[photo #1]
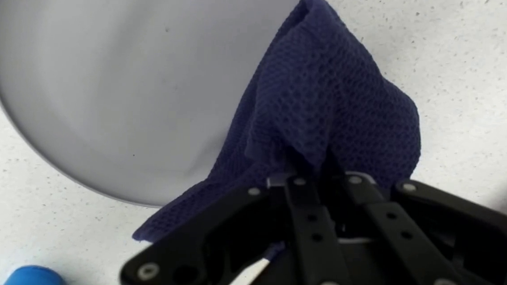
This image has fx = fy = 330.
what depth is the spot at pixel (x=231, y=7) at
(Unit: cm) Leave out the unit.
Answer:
24.4
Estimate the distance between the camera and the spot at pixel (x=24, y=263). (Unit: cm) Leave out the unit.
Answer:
38.4
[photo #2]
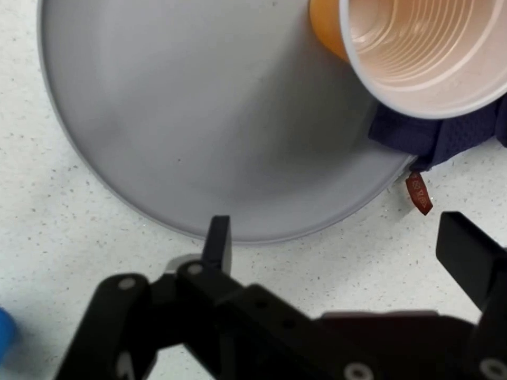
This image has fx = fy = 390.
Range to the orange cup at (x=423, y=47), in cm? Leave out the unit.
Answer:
21.5
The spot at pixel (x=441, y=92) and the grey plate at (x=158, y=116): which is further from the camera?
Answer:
grey plate at (x=158, y=116)
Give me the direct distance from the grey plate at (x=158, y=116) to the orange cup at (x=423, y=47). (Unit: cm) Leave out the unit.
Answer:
17.5
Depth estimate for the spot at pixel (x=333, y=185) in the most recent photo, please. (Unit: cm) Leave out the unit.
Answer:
30.3
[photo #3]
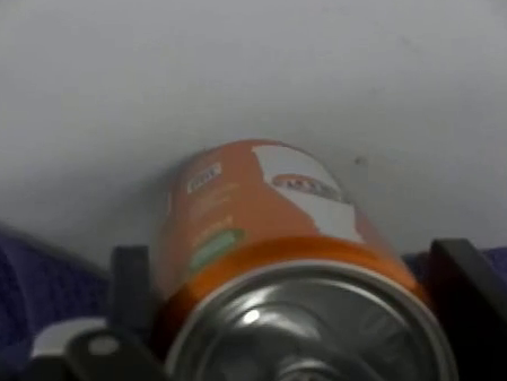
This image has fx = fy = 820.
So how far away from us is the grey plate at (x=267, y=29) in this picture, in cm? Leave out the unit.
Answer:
24.1
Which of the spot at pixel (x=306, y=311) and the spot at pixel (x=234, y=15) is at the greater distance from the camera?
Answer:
spot at pixel (x=234, y=15)
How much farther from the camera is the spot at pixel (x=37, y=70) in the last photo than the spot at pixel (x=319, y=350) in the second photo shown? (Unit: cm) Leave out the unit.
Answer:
16.4
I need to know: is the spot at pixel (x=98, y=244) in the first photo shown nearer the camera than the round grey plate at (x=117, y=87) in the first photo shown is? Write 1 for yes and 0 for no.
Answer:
0
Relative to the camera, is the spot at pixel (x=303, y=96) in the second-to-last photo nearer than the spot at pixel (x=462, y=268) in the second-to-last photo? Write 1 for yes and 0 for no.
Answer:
0
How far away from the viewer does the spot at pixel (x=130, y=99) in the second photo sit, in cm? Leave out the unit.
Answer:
26.6
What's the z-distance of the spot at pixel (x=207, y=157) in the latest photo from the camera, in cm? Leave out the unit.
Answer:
22.3
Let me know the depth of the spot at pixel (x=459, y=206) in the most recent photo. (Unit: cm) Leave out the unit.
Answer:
26.1
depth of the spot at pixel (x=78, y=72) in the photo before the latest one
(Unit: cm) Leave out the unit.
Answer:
25.1
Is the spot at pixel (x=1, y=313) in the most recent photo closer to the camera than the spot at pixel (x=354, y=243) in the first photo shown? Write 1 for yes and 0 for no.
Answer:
0
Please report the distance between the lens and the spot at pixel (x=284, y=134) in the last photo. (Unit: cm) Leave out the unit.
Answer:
25.0
